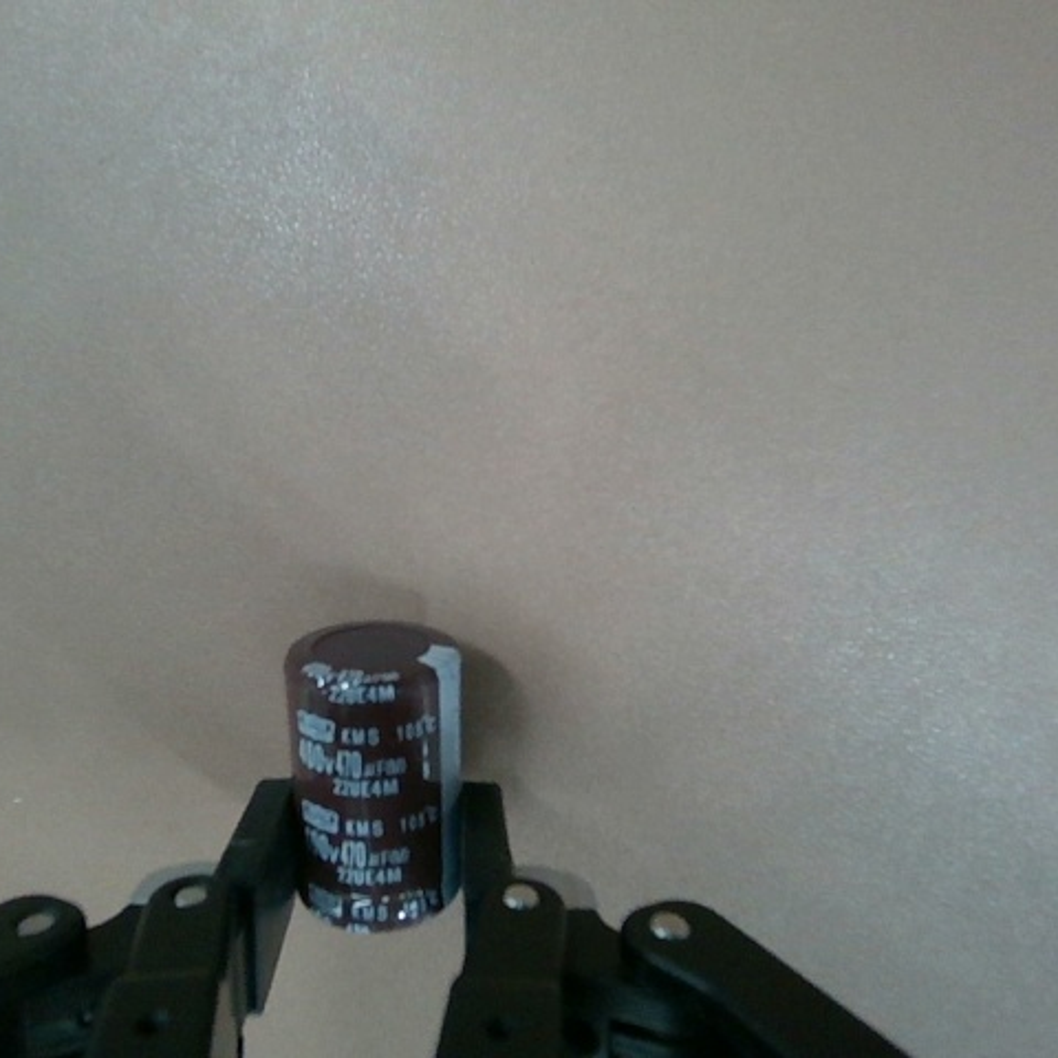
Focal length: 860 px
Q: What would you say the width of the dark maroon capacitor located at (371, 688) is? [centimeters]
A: 2.8 cm or so.
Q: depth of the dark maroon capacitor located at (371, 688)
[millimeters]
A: It's 134 mm away.
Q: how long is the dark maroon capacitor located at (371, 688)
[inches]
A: It measures roughly 2.0 in.
